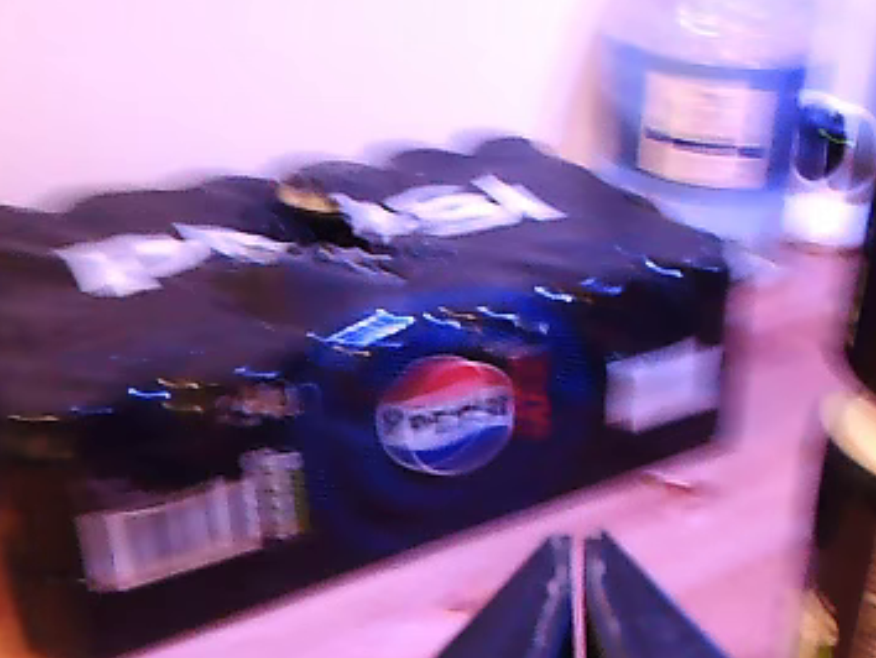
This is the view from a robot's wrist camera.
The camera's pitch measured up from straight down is 63 deg.
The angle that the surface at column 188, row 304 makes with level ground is 1 deg.
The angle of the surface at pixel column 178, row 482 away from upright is 6 deg.
